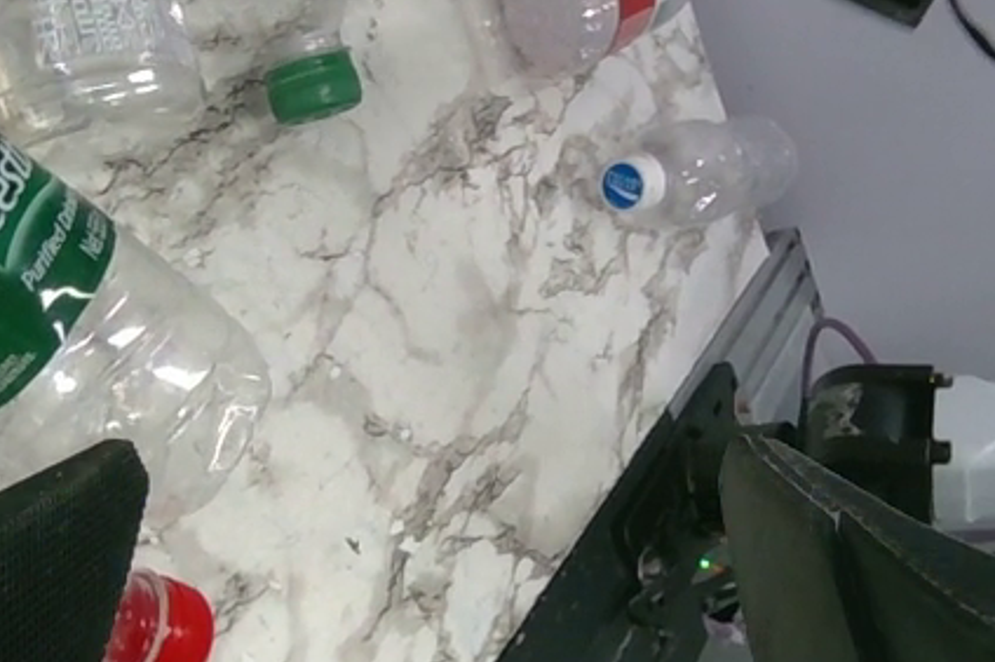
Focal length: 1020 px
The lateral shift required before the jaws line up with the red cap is 0.07 m to the left.
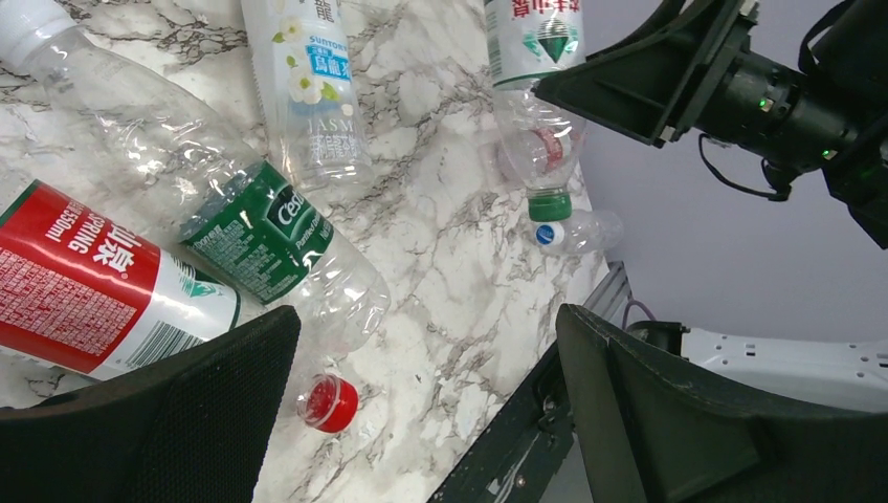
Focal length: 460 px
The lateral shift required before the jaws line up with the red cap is 0.06 m to the left.
